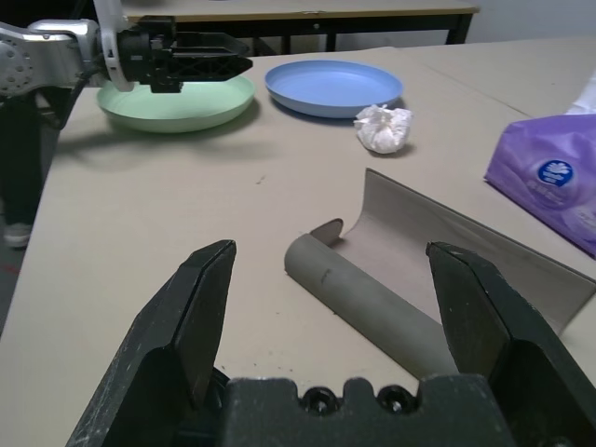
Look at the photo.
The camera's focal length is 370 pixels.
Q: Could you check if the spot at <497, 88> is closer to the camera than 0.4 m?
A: No.
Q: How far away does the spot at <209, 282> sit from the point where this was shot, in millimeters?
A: Around 101 mm.
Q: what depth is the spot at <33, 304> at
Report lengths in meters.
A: Around 0.220 m.
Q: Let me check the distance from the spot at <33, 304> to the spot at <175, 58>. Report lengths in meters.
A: Around 0.231 m.
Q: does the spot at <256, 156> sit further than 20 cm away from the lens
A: Yes.
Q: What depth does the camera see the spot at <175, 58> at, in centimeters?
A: Around 32.8 cm.
